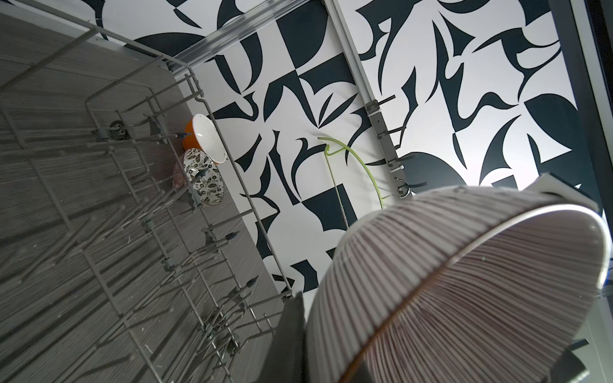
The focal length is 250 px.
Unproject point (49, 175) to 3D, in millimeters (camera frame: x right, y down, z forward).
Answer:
(-298, -18, 288)

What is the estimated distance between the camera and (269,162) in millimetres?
721

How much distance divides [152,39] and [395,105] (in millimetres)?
615

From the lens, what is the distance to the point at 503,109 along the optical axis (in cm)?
64.0

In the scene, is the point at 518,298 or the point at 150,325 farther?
the point at 150,325

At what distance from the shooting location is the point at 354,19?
0.62 meters

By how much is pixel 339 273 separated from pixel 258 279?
2.072ft

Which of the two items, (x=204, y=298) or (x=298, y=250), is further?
(x=298, y=250)

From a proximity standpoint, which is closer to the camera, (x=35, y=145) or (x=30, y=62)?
(x=35, y=145)

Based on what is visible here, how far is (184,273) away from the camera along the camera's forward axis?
425 millimetres

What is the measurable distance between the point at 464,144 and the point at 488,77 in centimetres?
17.1

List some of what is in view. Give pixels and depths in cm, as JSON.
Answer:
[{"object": "floral bowl", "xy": [205, 183], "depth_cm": 51.1}, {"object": "orange bowl", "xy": [208, 137], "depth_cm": 58.9}]

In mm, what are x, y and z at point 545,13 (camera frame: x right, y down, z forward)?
(602, -419, 579)

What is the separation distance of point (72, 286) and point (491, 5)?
95.2 cm

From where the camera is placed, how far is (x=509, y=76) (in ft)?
2.04

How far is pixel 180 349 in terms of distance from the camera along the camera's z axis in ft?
1.22

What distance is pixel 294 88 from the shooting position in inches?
26.27

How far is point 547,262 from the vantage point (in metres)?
0.10
